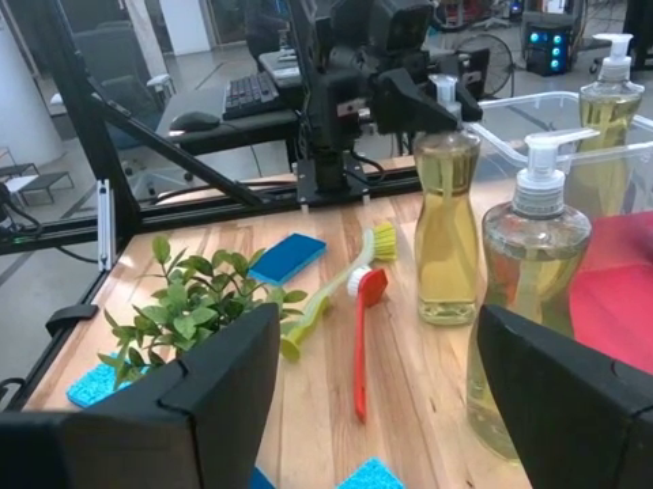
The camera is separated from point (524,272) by 26.3 centimeters.
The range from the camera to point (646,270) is 51.9 centimeters.
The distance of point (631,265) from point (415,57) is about 38.0 centimeters.
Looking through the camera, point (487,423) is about 34.7 centimeters away.
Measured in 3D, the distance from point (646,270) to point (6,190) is 101.6 centimeters.
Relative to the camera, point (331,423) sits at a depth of 40.1 centimeters.
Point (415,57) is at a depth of 40.3 centimeters.
